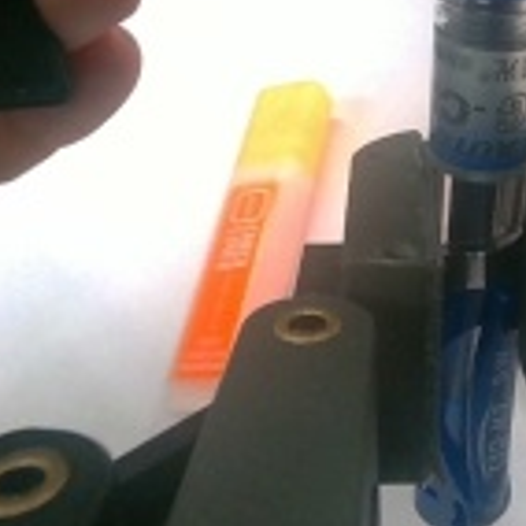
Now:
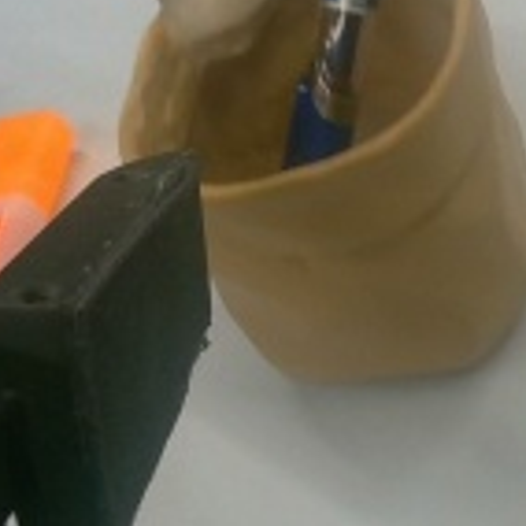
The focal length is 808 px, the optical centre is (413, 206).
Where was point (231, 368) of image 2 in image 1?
hidden
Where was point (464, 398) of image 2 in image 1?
out of view
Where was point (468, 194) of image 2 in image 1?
out of view
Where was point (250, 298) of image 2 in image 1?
out of view
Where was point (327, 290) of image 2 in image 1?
out of view
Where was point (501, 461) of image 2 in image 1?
out of view
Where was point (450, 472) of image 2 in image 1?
out of view
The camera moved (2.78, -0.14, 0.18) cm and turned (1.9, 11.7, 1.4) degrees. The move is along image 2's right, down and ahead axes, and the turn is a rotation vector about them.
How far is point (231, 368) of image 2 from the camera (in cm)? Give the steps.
Match in image 1: hidden, so can't triangulate
Depth by eye ≈ 19.8 cm
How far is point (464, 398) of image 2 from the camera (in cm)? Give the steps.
Match in image 1: out of view, so can't triangulate
Depth by eye ≈ 17.7 cm
